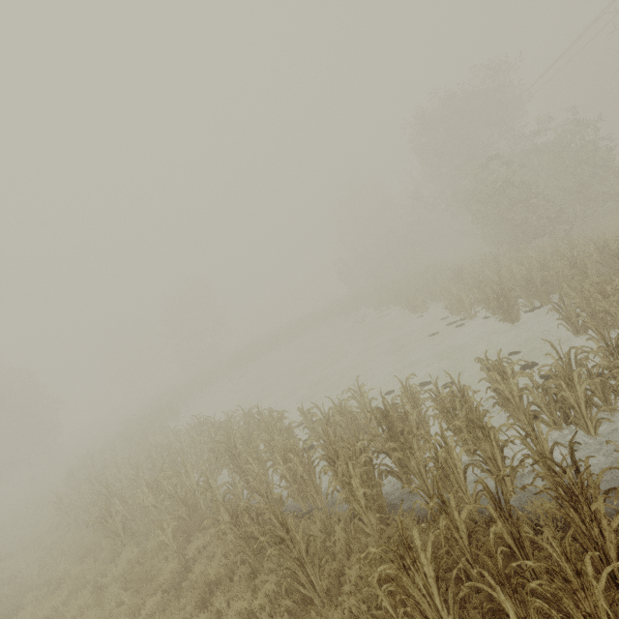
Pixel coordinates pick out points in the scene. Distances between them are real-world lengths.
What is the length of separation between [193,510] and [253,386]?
15.9 meters

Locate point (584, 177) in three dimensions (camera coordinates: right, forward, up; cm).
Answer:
(1693, 1905, 812)

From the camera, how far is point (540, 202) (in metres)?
17.7

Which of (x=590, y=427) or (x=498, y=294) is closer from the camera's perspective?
(x=590, y=427)

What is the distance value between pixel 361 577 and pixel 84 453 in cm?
3246

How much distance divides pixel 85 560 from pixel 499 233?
26.7 m

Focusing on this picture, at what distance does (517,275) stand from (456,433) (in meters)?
10.0

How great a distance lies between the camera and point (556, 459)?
19.4 feet

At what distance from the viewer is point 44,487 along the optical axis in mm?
22922

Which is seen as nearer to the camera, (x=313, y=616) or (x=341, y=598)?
(x=313, y=616)

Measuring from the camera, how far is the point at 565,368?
5844mm

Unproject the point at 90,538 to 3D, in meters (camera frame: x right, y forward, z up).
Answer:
(-7.45, 10.52, -7.78)

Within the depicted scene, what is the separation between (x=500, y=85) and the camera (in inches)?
898

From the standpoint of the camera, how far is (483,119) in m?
25.5

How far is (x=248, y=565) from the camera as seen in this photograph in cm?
642

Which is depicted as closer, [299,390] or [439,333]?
[439,333]

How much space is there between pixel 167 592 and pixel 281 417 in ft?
17.8

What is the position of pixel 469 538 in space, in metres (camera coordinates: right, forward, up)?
(2.17, 4.19, -3.10)

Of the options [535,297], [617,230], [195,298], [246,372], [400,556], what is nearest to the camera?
[400,556]

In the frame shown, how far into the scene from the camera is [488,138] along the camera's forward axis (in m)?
23.3

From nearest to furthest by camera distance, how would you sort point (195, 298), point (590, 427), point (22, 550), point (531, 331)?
point (590, 427) < point (531, 331) < point (22, 550) < point (195, 298)
